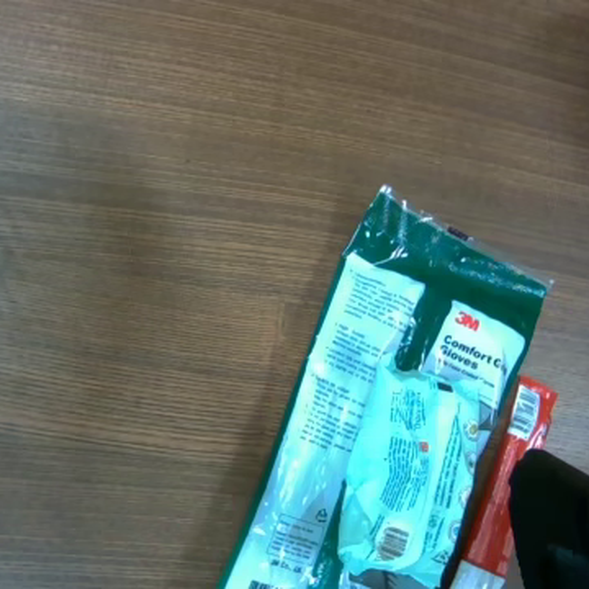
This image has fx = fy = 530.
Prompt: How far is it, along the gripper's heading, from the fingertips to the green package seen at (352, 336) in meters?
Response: 0.203

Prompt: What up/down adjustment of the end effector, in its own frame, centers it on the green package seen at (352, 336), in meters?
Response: 0.088 down

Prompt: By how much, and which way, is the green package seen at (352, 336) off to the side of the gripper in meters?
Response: 0.070 to the right

